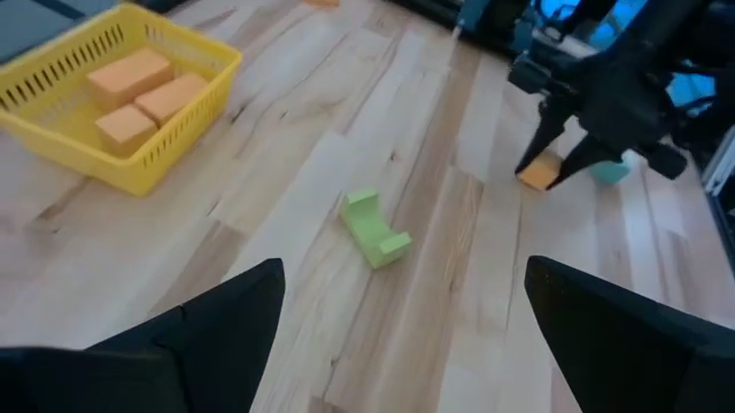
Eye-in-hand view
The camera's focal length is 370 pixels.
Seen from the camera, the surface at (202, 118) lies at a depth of 321 millimetres.
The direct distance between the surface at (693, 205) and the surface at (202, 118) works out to 609 millimetres.
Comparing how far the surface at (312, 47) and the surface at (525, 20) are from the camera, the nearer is the surface at (312, 47).
